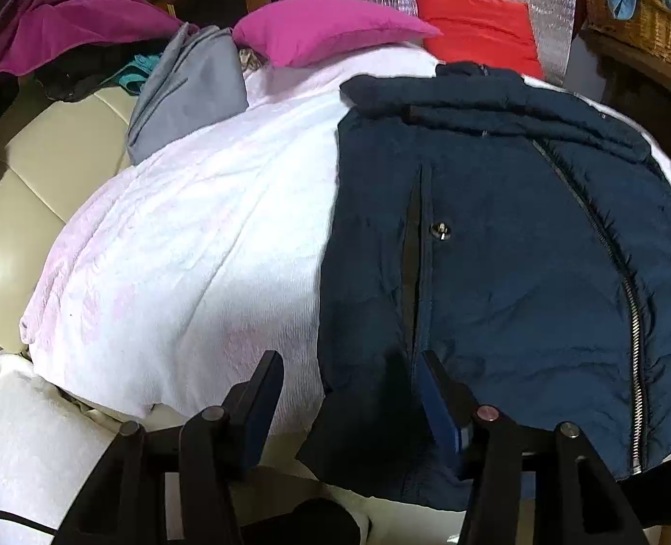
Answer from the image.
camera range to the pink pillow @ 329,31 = 42 cm
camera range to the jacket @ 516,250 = 17 cm
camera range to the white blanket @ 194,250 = 25 cm
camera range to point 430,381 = 9 cm
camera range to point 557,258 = 16 cm
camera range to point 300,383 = 17 cm
